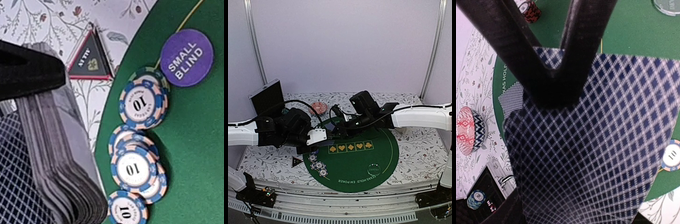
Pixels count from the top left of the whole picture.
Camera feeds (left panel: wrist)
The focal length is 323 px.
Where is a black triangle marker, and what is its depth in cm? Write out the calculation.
Location: (90, 57)
Endpoints: (90, 22), (90, 79)
Span in the image = 79 - 22 = 57 px
Actual span ≈ 5.8 cm
Depth = focal length · actual span / span in the image = 323 · 5.8 / 57 = 32.9 cm
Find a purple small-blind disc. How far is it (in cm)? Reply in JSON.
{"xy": [187, 57], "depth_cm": 24.6}
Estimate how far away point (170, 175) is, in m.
0.239
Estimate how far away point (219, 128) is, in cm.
22.1
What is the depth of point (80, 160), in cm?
9.7
